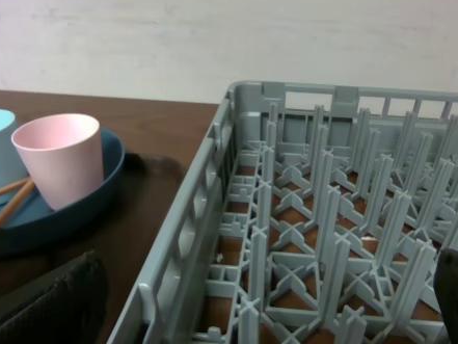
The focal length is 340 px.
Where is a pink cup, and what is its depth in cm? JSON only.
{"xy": [57, 132], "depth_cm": 34.0}
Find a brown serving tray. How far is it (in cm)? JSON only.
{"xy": [119, 234], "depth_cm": 32.9}
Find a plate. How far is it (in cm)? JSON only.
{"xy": [36, 225], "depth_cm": 27.8}
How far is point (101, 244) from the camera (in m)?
0.316
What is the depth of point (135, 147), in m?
0.474
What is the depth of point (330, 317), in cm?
24.4
